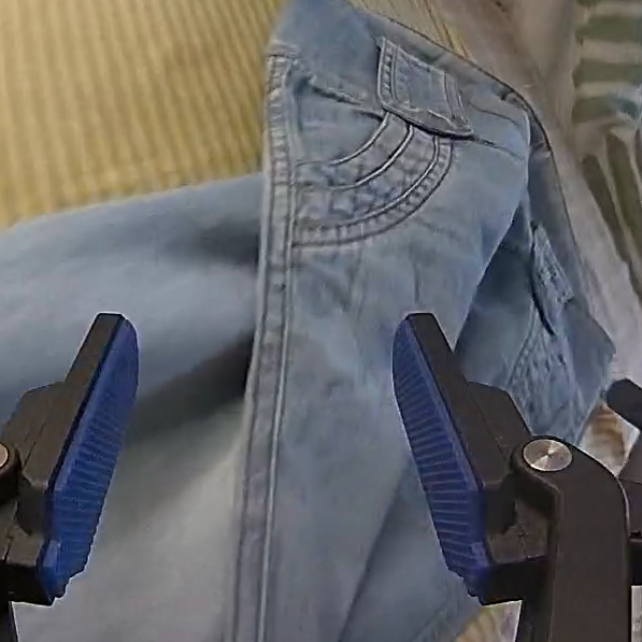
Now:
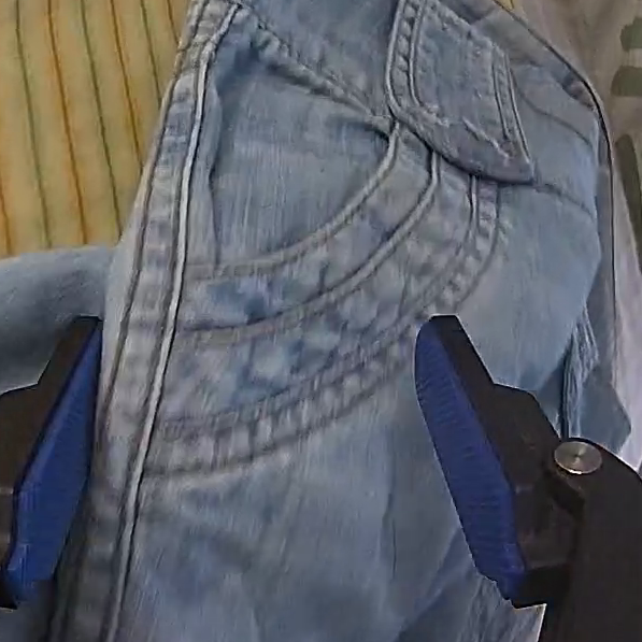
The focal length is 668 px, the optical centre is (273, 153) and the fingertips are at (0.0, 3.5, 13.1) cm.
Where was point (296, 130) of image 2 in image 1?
[332, 117]
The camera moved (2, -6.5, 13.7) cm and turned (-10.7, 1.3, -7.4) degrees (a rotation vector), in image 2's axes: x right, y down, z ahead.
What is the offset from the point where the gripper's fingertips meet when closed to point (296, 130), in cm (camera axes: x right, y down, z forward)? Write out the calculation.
Same point in image 1: (332, 117)
Lens distortion: small
Without the rotation = (332, 117) rotated by (10.7, -1.3, 7.4) degrees = (331, -3)
Shift in y = -3 − 130 = -133 px
Pixels from centre = -3 − 153 = -156 px
Depth = (focal length × move down − pixels from centre × move ahead) / shift = (668 × (-6.5) − (-156) × 13.7) / (-133) = (-4342 − (-2137.2)) / (-133) = -2204.8 / (-133) = 16.6 cm
Right of the camera = (x − centre x) × depth / focal length = (296 − 273) × 16.6 / 668 = 0.6 cm
Down from the camera = (y − centre y) × depth / focal length = (130 − 153) × 16.6 / 668 = -0.6 cm
From the fingertips = (right, down, depth) − fingertips = (0.6, -0.6, 16.6) − (0.0, 3.5, 13.1) = (0.6, -4.1, 3.5) cm
Between the fingers? no
